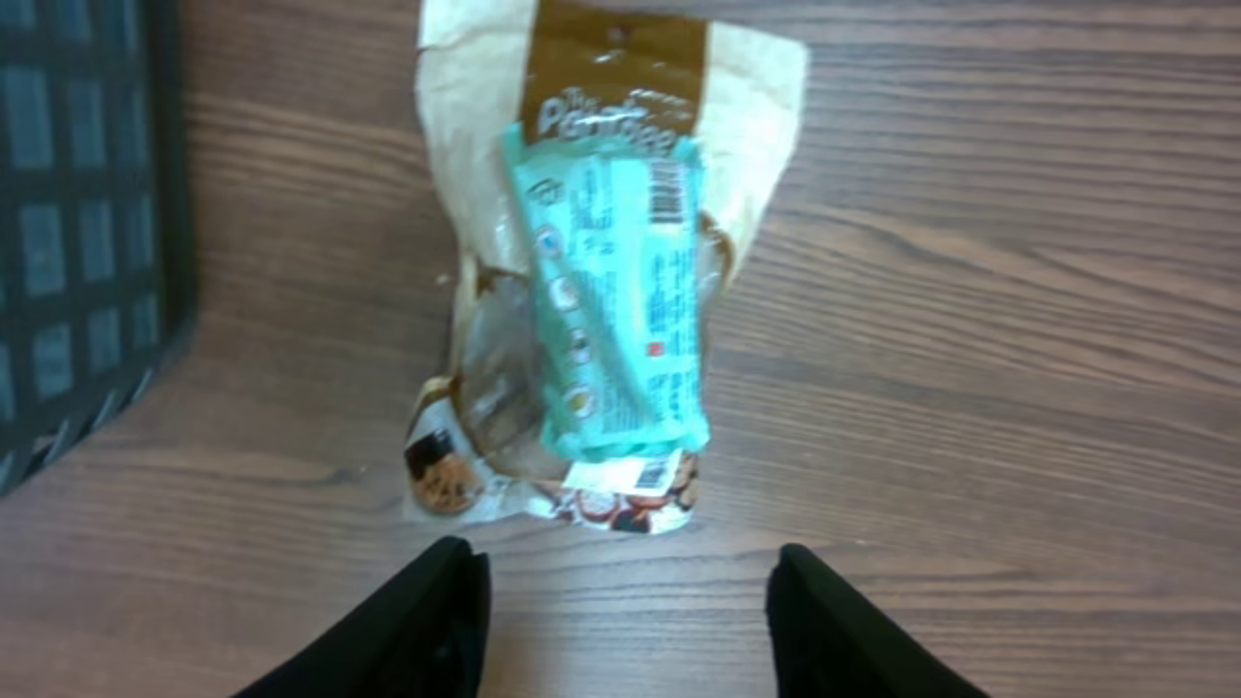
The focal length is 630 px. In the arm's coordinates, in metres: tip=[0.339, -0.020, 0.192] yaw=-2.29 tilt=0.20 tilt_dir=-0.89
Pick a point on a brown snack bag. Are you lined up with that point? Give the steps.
Brown snack bag: pixel (574, 70)
Spot straight below the gripper: (607, 349)
Error right in the image ≈ -0.012 m
Error up in the image ≈ 0.099 m
Image right, in the arm's axes = (cos(yaw), sin(yaw)) = (cos(-2.29), sin(-2.29)) = (-0.659, -0.752)
Image up, in the arm's axes = (-sin(yaw), cos(yaw)) = (0.752, -0.659)
Move = error right × image right + error up × image up = -0.012 × (-0.659, -0.752) + 0.099 × (0.752, -0.659) = (0.082, -0.056) m
Goal = tip + move = (0.339, -0.020) + (0.082, -0.056) = (0.421, -0.076) m
Length of the move = √(0.082² + (-0.056)²) = 0.099 m
Lined up (within 0.02 m)? 0.099 ≥ 0.02, so no
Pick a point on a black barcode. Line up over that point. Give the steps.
Black barcode: pixel (666, 171)
Spot straight below the gripper: (607, 349)
Error right in the image ≈ 0.022 m
Error up in the image ≈ 0.062 m
Image right, in the arm's axes = (cos(yaw), sin(yaw)) = (cos(-2.29), sin(-2.29)) = (-0.659, -0.752)
Image up, in the arm's axes = (-sin(yaw), cos(yaw)) = (0.752, -0.659)
Move = error right × image right + error up × image up = 0.022 × (-0.659, -0.752) + 0.062 × (0.752, -0.659) = (0.032, -0.057) m
Goal = tip + move = (0.339, -0.020) + (0.032, -0.057) = (0.371, -0.077) m
Length of the move = √(0.032² + (-0.057)²) = 0.065 m
Lined up before the move (within 0.02 m)? 0.065 ≥ 0.02, so no
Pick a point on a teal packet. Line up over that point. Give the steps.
Teal packet: pixel (609, 200)
Spot straight below the gripper: (607, 349)
Error right in the image ≈ 0.001 m
Error up in the image ≈ 0.051 m
Image right, in the arm's axes = (cos(yaw), sin(yaw)) = (cos(-2.29), sin(-2.29)) = (-0.659, -0.752)
Image up, in the arm's axes = (-sin(yaw), cos(yaw)) = (0.752, -0.659)
Move = error right × image right + error up × image up = 0.001 × (-0.659, -0.752) + 0.051 × (0.752, -0.659) = (0.038, -0.034) m
Goal = tip + move = (0.339, -0.020) + (0.038, -0.034) = (0.377, -0.054) m
Length of the move = √(0.038² + (-0.034)²) = 0.051 m
Lined up before the move (within 0.02 m)? 0.051 ≥ 0.02, so no
